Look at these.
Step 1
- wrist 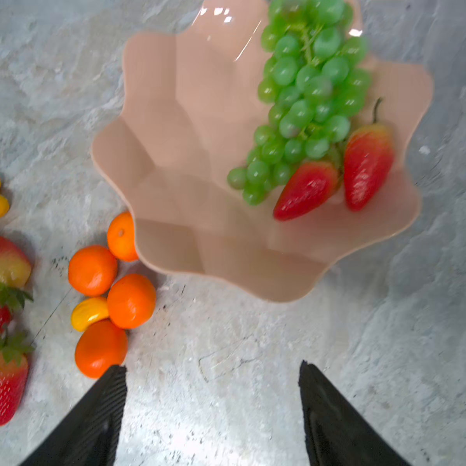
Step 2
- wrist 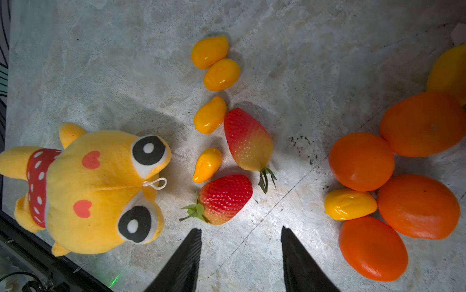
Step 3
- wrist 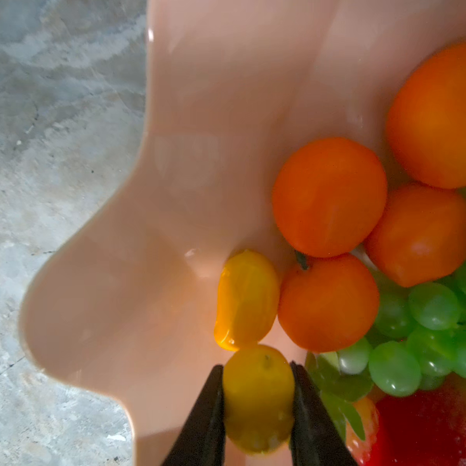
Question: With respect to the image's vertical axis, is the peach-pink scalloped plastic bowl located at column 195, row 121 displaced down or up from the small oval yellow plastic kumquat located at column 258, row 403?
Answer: Up.

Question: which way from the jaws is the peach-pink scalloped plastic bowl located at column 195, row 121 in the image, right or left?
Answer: Left.

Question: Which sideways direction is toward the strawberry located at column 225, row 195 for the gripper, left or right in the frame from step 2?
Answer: Left.

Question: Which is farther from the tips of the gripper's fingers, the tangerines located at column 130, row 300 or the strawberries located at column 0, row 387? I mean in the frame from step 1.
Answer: The strawberries.

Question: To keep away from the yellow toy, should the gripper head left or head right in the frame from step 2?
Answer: Right.

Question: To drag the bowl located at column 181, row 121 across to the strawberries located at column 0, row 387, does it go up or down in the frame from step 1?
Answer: Down.

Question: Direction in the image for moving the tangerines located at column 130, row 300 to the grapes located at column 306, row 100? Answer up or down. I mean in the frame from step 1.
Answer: Up.

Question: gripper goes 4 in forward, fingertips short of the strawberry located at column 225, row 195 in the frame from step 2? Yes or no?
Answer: No.

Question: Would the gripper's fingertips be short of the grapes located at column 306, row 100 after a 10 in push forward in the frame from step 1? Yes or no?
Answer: No.

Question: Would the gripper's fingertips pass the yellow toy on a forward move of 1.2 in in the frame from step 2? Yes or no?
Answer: No.

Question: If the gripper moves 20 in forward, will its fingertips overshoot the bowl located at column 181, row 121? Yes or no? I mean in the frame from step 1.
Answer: Yes.

